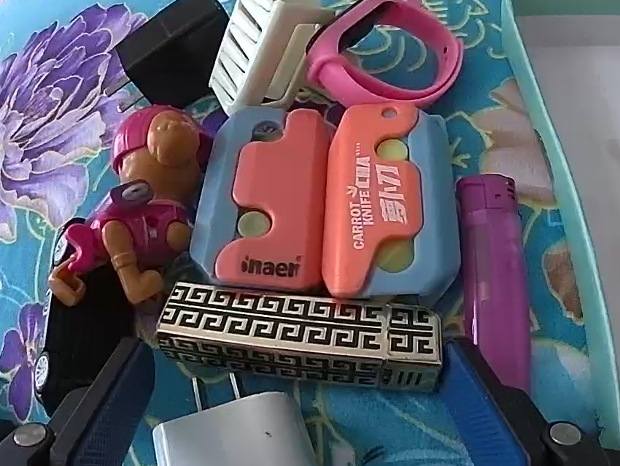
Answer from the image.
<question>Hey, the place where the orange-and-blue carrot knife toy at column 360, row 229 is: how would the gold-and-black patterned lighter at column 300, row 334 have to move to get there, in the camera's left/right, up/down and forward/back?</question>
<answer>Right by 18 millimetres; up by 28 millimetres; forward by 12 millimetres.</answer>
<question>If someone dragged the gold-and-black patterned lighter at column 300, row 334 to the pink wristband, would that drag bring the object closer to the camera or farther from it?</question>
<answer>Farther.</answer>
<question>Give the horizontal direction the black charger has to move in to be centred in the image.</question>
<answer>Right.</answer>
